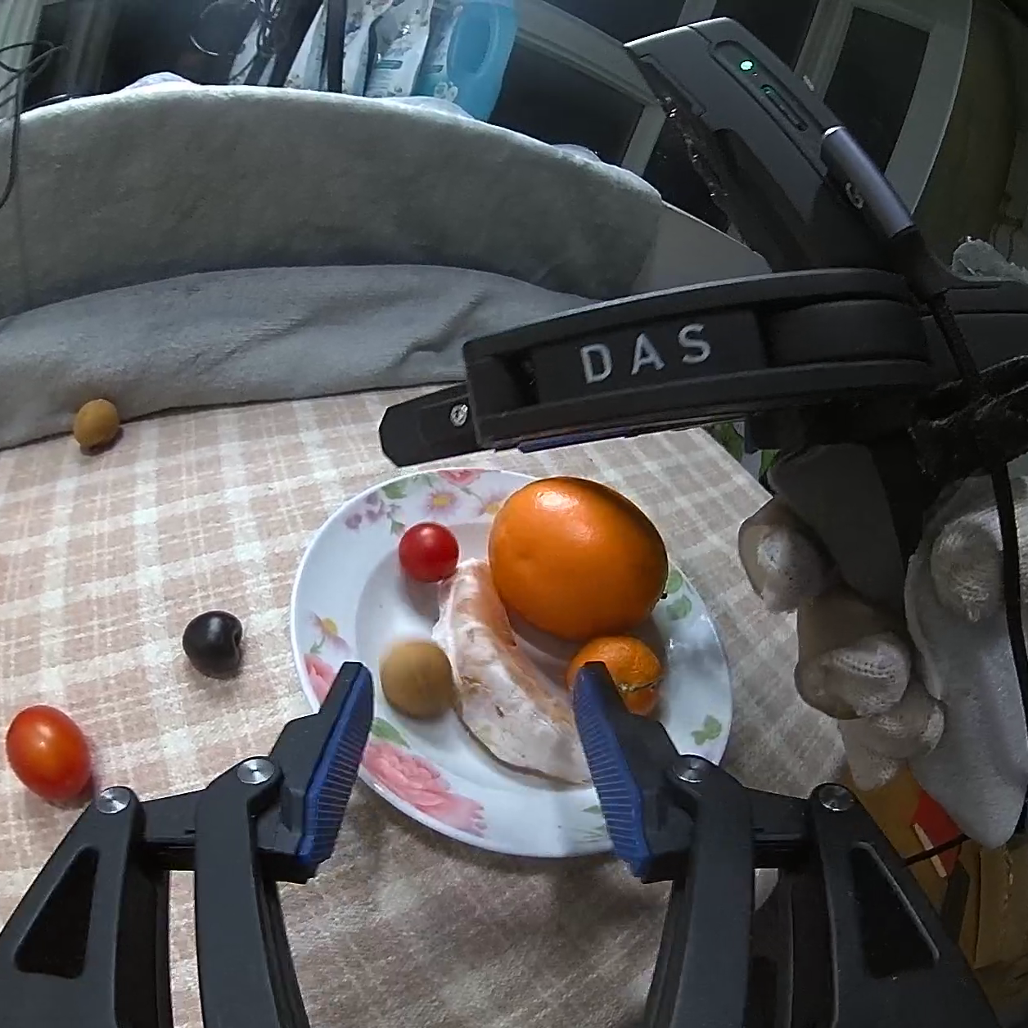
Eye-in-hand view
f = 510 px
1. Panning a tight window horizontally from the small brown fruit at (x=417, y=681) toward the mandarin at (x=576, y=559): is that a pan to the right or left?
right
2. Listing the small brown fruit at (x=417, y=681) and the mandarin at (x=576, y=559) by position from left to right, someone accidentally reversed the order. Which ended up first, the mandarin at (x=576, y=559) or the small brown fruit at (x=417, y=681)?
the mandarin
